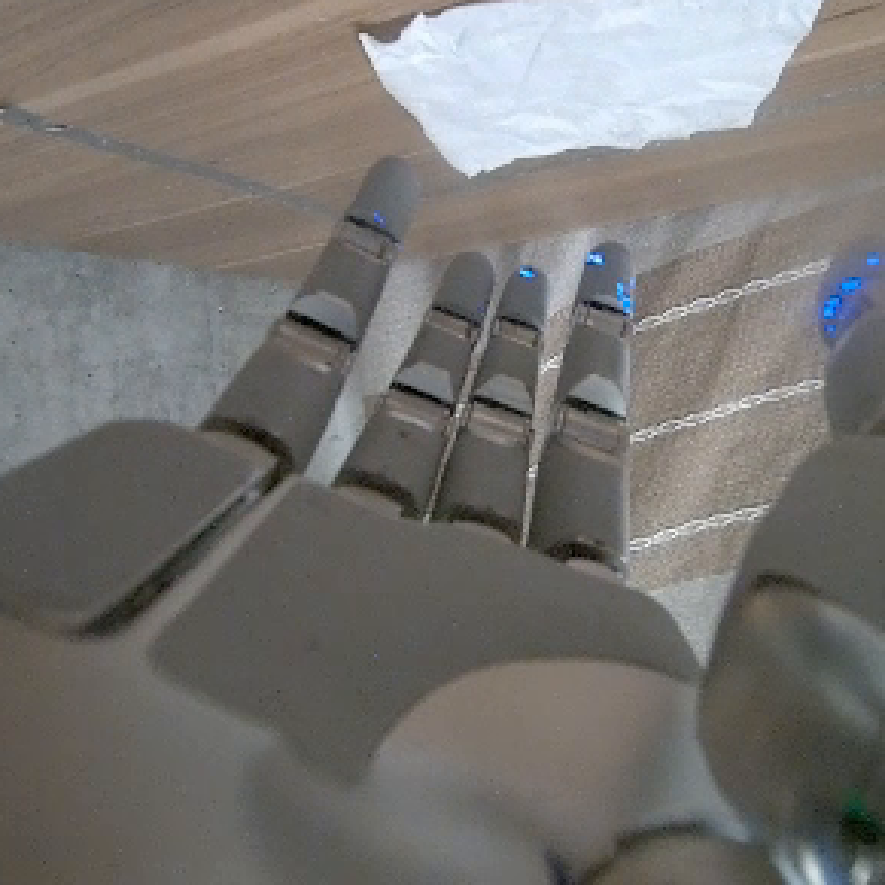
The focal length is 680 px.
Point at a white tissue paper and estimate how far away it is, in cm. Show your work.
Pixel: (624, 65)
Endpoints: (406, 105), (811, 25)
Span in pixels = √((811 − 406)² + (105 − 25)²) = 413 px
Actual span ≈ 19.7 cm
Depth = focal length × actual span ÷ span in pixels = 680 × 19.7 ÷ 413 = 32.4 cm
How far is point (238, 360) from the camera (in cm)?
75.4
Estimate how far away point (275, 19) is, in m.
0.26
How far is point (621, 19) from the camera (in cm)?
28.7
